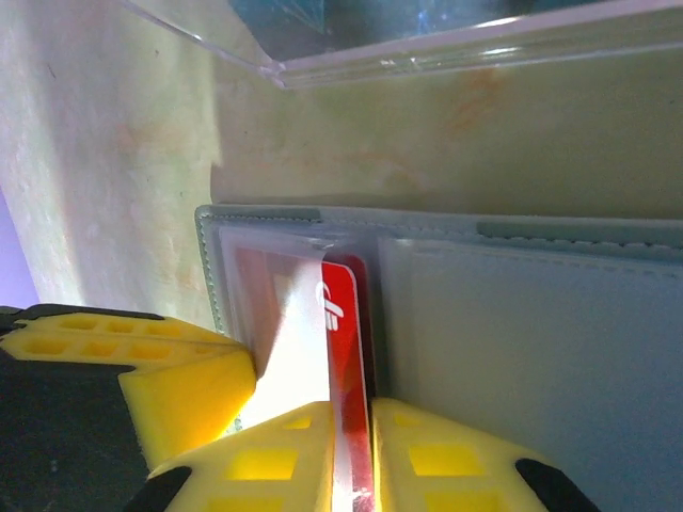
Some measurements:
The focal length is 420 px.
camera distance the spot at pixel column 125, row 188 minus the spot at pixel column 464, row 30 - 5.0 in
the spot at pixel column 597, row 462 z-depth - 2.7 in
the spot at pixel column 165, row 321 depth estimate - 5.4 in
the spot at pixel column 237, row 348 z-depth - 5.0 in
